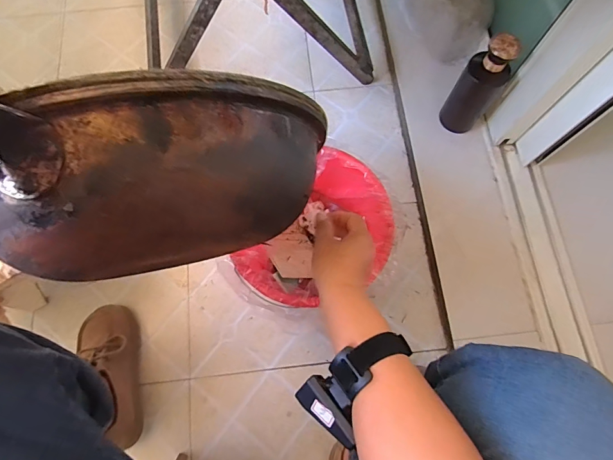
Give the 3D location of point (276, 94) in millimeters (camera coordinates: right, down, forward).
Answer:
(-20, -90, 248)

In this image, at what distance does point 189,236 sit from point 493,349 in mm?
289

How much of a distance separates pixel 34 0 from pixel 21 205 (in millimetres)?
1033

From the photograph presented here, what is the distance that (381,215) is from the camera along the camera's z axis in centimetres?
57.3

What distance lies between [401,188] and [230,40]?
552 millimetres

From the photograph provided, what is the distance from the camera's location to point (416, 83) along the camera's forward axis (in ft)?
2.868

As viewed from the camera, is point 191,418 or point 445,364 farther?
point 191,418

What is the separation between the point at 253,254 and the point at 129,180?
1.100 ft

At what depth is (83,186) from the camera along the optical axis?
0.211 meters

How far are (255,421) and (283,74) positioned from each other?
74.9cm

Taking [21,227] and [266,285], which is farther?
[266,285]

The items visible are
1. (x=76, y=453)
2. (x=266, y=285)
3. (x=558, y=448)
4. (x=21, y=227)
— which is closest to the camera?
(x=21, y=227)

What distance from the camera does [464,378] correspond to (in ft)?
1.124

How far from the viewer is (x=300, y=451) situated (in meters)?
0.674

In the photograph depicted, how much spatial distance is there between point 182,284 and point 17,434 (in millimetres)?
455

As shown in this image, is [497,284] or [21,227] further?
[497,284]

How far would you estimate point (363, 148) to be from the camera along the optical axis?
0.833 meters

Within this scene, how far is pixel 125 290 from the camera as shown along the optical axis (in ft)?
2.395

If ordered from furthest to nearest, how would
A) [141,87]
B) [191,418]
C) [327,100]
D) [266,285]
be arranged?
[327,100], [191,418], [266,285], [141,87]

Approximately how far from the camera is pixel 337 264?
14.81 inches

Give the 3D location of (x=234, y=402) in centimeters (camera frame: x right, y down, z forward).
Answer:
(-13.3, 31.8, 68.4)

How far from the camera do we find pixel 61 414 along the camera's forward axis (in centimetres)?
32.8

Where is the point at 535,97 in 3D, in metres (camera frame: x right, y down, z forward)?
(0.407, -0.234, 0.660)
